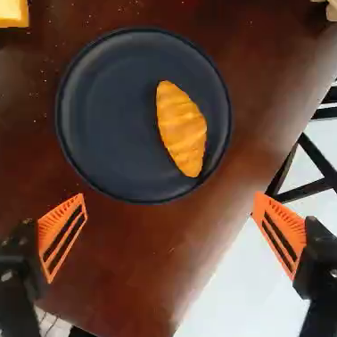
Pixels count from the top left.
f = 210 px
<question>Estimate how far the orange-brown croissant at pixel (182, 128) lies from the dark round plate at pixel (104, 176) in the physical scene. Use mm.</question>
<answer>They're about 136mm apart.</answer>
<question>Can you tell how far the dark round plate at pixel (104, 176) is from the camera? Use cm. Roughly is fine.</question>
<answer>The dark round plate at pixel (104, 176) sits about 32cm away.</answer>
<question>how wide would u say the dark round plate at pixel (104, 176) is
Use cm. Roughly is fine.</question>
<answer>About 26cm across.</answer>
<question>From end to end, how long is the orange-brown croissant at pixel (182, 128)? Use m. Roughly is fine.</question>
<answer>Around 0.12m, longest side.</answer>
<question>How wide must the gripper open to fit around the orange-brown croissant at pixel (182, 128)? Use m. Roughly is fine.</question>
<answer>Best guess: 0.07m.</answer>
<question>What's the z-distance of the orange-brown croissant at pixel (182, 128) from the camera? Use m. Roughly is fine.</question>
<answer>Close to 0.29m.</answer>
